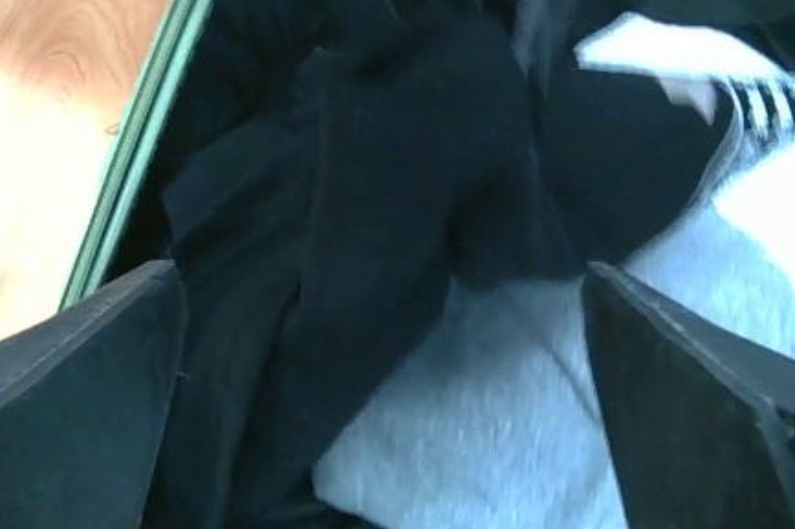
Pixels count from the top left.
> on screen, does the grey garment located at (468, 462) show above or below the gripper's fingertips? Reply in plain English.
The grey garment located at (468, 462) appears below the gripper's fingertips in the image.
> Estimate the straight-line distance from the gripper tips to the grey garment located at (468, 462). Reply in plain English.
Measured from the fingertips, the grey garment located at (468, 462) is 164 millimetres away.
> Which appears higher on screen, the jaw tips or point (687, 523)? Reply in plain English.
In the photo, the jaw tips appear higher than point (687, 523).
